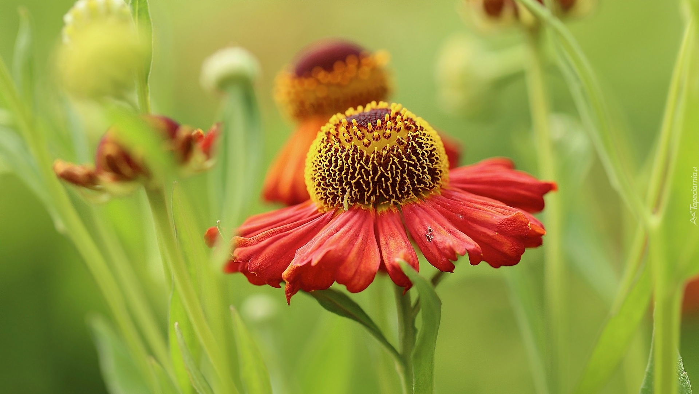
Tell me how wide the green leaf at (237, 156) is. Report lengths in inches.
~0.3 in

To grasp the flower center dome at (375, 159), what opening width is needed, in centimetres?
~2.0 cm

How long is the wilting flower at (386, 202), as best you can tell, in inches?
~1.8 in

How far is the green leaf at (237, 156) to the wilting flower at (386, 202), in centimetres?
~3.8 cm

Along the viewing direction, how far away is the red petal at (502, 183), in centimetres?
~14.1 cm

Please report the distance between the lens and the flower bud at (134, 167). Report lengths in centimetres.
~12.7 cm

